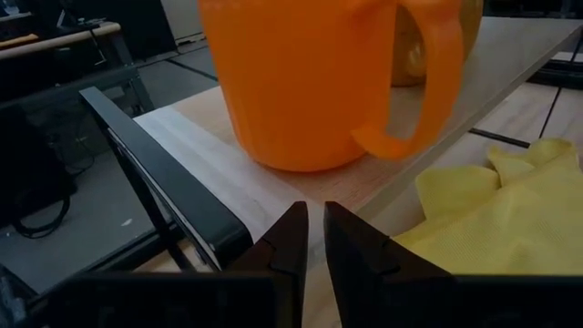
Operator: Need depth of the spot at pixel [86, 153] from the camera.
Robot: 230.1 cm, roughly.
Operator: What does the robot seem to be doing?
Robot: It seems to be reaching toward an orange mug, perhaps to pick it up or having just put it down.
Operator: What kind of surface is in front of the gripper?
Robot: A light wood-look board or shelf
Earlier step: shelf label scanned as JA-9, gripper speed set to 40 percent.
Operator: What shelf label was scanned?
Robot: JA-9
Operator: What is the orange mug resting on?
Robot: The orange mug is on a light wood-look board.
